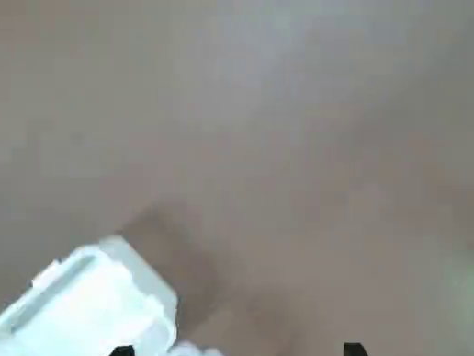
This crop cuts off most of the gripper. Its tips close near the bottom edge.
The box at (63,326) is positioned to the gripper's left.
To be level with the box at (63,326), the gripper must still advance 0.319 metres.
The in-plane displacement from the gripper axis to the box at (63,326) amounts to 0.267 metres left and 0.127 metres down.
